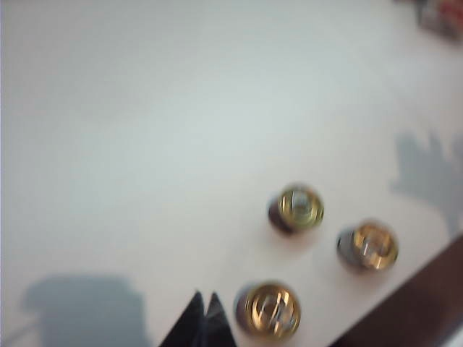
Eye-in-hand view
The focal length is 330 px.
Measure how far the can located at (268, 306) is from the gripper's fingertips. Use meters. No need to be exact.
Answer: 0.24 meters
